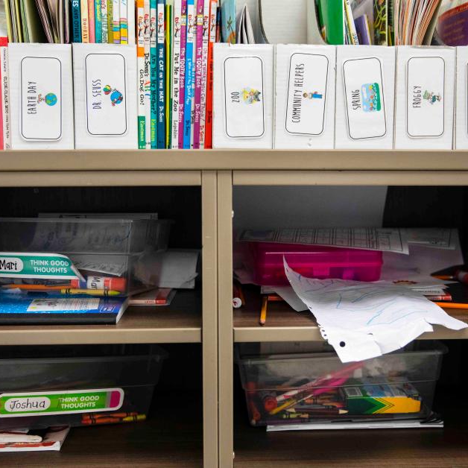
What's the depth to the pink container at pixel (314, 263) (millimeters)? Maybe 876 millimeters.
